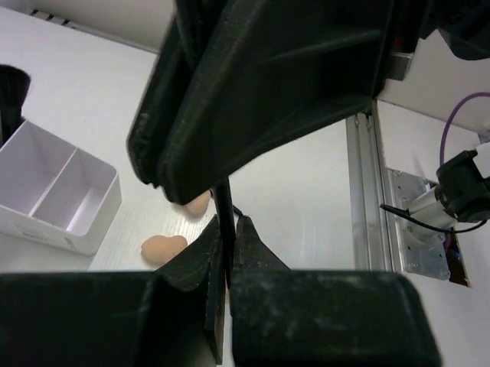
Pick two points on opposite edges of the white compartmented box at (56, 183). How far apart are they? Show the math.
Real size ≈ 11.9 cm
Edge pixels: (29, 238), (75, 147)
Apparent size = √((75 - 29)² + (238 - 147)²) = 102 px
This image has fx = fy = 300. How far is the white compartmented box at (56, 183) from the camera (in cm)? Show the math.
Depth = focal length · real size / apparent size = 300 · 11.9 / 102 = 35.0 cm
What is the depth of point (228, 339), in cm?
36.1
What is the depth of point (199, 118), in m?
0.064
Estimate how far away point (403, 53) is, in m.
0.106
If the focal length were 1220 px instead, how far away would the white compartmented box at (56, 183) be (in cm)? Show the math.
Depth = focal length · real size / apparent size = 1220 · 11.9 / 102 = 142.3 cm
